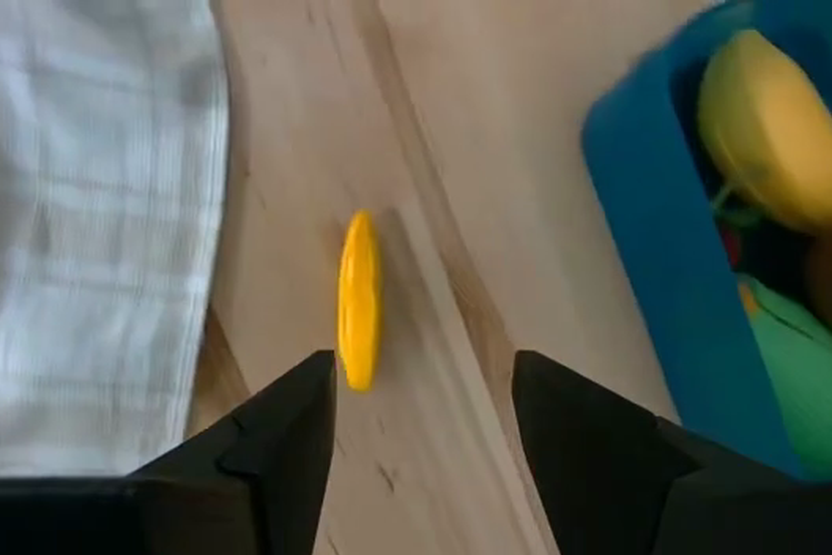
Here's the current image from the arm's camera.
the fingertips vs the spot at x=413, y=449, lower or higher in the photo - higher
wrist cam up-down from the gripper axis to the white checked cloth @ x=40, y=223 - up 0.015 meters
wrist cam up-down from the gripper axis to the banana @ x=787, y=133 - up 0.046 meters
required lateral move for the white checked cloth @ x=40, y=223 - left
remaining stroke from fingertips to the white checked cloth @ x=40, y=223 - 0.083 meters
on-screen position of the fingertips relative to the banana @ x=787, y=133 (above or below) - below
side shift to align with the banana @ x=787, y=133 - right 0.126 meters
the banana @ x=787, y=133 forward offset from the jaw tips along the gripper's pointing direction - 0.083 meters
